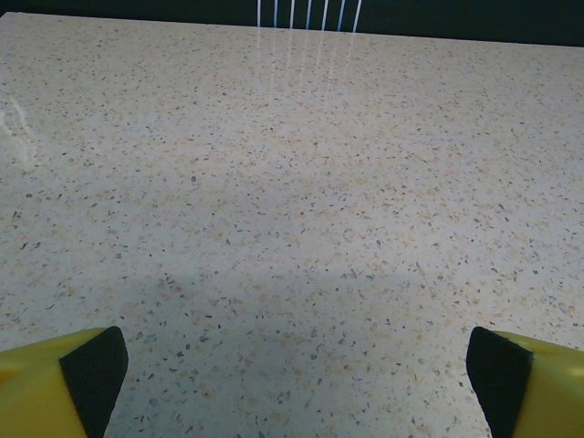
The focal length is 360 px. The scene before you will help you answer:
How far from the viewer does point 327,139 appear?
27.7 centimetres

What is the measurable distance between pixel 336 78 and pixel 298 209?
0.17 m

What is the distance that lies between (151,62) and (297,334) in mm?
289

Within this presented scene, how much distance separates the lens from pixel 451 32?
1.384ft

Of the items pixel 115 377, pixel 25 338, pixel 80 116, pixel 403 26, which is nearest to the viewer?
pixel 115 377

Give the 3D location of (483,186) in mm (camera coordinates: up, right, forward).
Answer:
(23, 139, 256)

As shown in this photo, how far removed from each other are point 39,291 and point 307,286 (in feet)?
0.45

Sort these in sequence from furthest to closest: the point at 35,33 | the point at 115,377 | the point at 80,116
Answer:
the point at 35,33 → the point at 80,116 → the point at 115,377

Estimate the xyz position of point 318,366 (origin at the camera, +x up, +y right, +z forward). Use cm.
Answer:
(-6.9, 1.2, 16.6)

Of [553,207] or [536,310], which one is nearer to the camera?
[536,310]

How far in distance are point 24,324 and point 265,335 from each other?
0.12 meters

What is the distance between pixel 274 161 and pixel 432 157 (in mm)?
123

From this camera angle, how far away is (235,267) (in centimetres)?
19.7

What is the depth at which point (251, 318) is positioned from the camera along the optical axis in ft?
0.59

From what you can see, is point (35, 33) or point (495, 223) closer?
point (495, 223)

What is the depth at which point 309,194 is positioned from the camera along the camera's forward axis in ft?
0.78

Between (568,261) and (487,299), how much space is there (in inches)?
2.72

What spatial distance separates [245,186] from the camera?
0.24 metres

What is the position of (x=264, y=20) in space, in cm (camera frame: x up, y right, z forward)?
(22.5, -3.2, 40.1)

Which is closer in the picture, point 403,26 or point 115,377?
point 115,377

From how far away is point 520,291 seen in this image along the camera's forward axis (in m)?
0.20

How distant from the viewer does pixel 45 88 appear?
291mm

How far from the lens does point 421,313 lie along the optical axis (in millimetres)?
188
